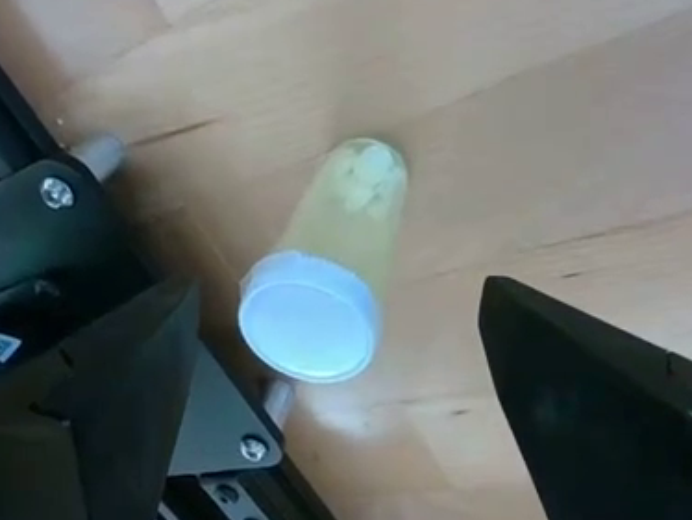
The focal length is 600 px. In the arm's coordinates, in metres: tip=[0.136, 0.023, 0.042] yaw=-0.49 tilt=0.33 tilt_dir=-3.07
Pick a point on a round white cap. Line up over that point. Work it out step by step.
Round white cap: at (309, 321)
Where the gripper would land: (342, 305)
Error right in the picture ≈ -0.006 m
Error up in the picture ≈ -0.004 m
Picture right, in the arm's axes = (cos(yaw), sin(yaw)) = (cos(-0.49), sin(-0.49)) = (0.882, -0.471)
Picture up, in the arm's axes = (-sin(yaw), cos(yaw)) = (0.471, 0.882)
Move = error right × picture right + error up × picture up = -0.006 × (0.882, -0.471) + (-0.004) × (0.471, 0.882) = (-0.007, -0.001) m
New position = tip + move = (0.136, 0.023) + (-0.007, -0.001) = (0.129, 0.022) m
Length of the move = √((-0.007)² + (-0.001)²) = 0.007 m
Lined up before moving (within 0.02 m)? 0.007 < 0.02, so yes
